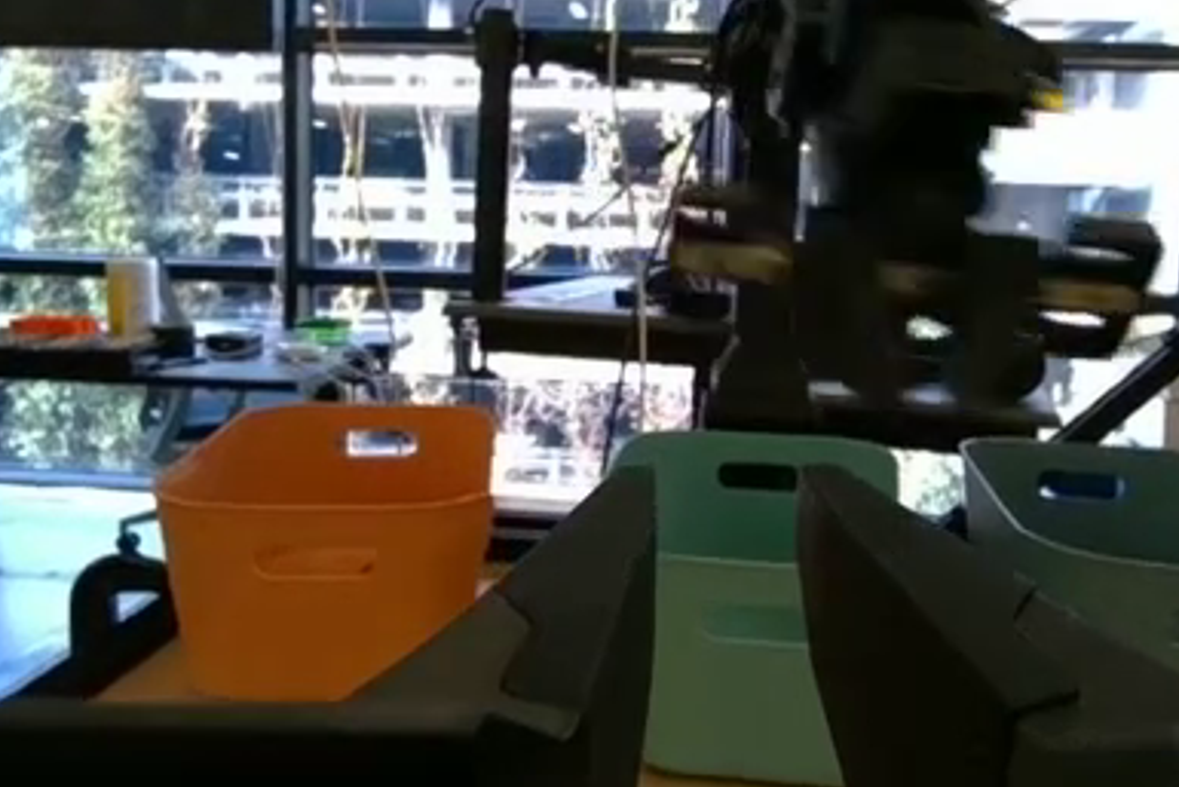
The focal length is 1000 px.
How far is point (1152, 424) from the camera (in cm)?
78.0
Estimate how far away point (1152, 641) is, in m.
0.481
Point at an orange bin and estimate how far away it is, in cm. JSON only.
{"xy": [338, 610], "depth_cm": 53.5}
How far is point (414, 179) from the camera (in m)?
3.207
